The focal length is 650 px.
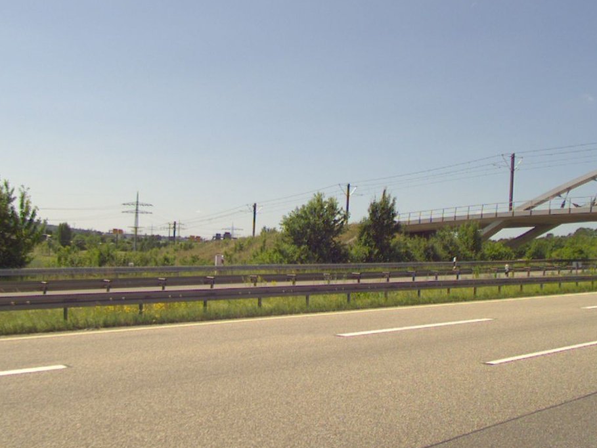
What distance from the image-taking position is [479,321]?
1616 centimetres

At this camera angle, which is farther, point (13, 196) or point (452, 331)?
point (13, 196)

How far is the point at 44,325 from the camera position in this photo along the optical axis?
1350cm

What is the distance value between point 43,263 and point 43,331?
22777mm

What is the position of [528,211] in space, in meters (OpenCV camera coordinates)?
(25.06, -1.18, 74.05)

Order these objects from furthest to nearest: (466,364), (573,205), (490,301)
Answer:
(573,205)
(490,301)
(466,364)

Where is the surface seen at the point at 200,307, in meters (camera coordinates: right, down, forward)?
(-2.64, 2.18, 17.33)

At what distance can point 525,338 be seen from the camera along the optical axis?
12.7 metres

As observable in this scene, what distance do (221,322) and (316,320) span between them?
2444 mm

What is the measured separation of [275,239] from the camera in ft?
151

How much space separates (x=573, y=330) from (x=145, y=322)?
30.8 ft

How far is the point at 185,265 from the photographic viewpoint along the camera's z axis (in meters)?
36.7

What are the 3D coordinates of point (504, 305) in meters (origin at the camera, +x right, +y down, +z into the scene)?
(6.71, 2.59, 21.91)

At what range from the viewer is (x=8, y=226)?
32946 millimetres

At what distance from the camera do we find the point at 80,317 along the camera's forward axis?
49.6 feet

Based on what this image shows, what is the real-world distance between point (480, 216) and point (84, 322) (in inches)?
2776

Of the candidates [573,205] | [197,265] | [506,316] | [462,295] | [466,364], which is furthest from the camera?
[573,205]

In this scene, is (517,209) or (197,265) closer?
(197,265)

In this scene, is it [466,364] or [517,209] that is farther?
[517,209]

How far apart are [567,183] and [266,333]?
213 feet

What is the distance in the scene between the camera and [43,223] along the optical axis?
33592 millimetres

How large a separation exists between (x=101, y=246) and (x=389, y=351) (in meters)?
28.3

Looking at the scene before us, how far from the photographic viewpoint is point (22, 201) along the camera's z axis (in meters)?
33.5
